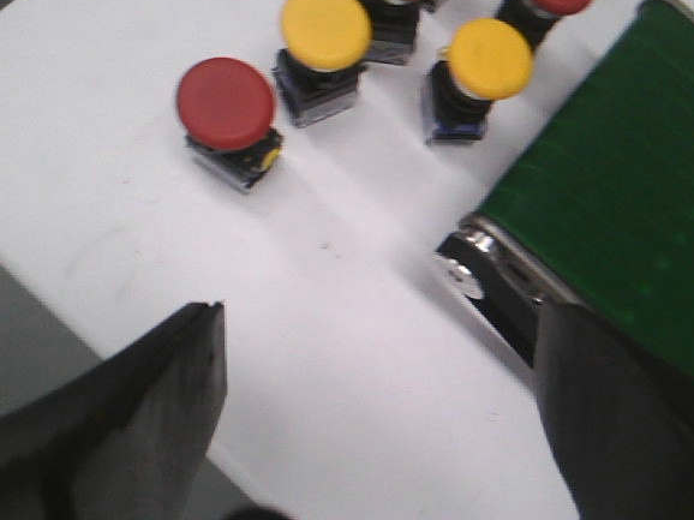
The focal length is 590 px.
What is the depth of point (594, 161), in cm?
26.4
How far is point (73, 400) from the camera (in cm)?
7.6
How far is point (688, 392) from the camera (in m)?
0.08
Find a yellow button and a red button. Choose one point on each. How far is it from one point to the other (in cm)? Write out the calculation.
Yellow button: pixel (324, 22), depth ≈ 24.9 cm
Red button: pixel (225, 100), depth ≈ 23.4 cm
Offset across the image ≈ 5.2 cm
Depth offset = 24.9 - 23.4 = 1.5 cm
Distance = sqrt(offset across the image^2 + depth offset^2) = sqrt(5.2^2 + 1.5^2) = 5.4 cm
